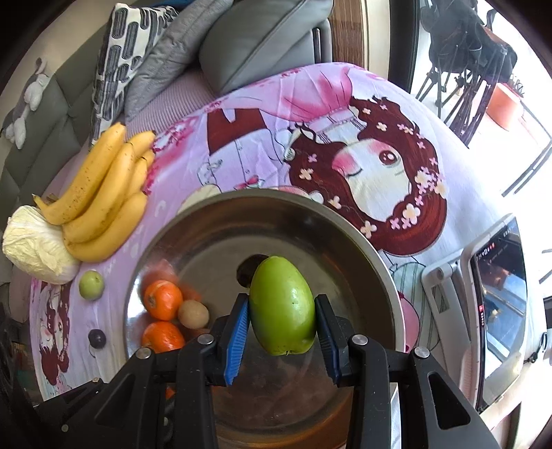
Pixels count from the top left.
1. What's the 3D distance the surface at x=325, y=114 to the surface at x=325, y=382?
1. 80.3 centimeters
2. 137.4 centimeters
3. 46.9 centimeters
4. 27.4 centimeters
4
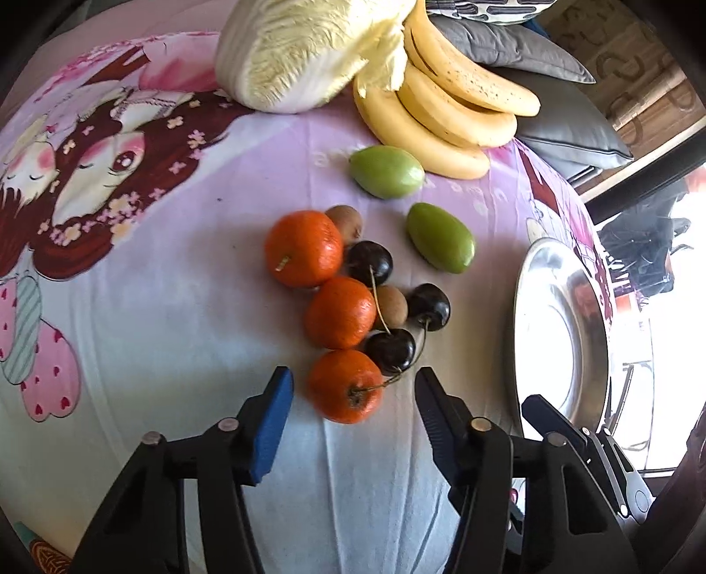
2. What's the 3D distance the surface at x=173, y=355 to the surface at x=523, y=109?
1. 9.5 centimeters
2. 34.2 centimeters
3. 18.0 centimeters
2
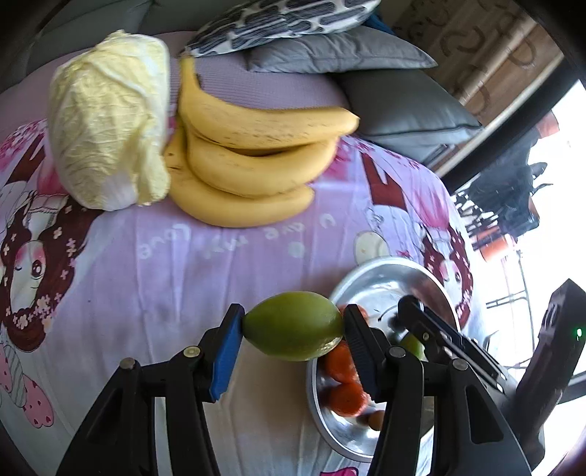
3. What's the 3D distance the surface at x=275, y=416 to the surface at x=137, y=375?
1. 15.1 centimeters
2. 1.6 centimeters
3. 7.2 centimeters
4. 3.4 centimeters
1
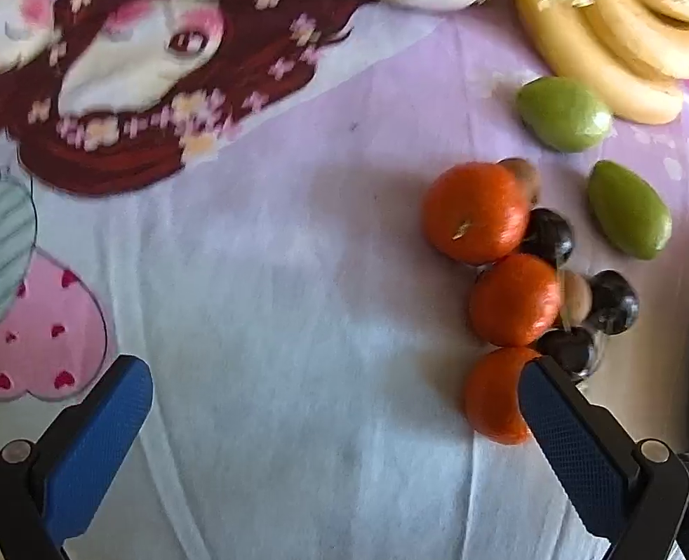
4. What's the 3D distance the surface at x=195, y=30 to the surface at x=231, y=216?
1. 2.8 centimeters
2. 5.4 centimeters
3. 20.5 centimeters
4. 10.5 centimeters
4
